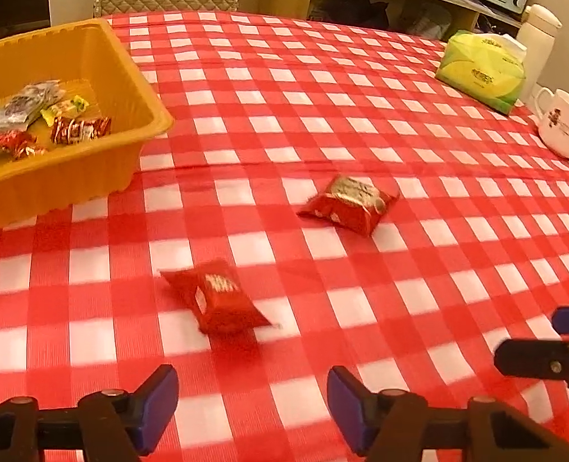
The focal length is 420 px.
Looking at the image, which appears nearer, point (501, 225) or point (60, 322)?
point (60, 322)

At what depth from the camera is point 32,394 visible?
190mm

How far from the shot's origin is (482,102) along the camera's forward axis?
0.604m

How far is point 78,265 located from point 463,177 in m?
0.376

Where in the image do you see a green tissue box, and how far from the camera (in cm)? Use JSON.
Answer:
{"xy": [483, 68], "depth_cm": 56.5}

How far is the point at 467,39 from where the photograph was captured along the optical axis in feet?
1.895

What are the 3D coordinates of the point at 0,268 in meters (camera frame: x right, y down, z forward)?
(-0.193, 0.021, 0.239)

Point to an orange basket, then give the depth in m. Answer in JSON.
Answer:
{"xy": [129, 86], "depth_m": 0.307}

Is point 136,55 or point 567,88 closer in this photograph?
point 136,55

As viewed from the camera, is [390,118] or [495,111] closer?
[390,118]

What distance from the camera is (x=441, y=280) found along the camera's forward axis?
12.32 inches

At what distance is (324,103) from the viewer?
471mm

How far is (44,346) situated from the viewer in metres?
0.212

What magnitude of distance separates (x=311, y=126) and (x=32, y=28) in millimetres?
2906

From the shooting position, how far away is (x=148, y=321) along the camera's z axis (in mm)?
239

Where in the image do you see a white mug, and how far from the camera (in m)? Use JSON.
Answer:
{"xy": [564, 126], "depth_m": 0.524}

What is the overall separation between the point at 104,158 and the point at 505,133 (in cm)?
53.7

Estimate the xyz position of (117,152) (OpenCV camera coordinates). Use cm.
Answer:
(-11.2, -5.5, 26.6)

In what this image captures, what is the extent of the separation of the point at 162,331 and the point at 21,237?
0.131 m

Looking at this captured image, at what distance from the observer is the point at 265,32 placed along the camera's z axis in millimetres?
609
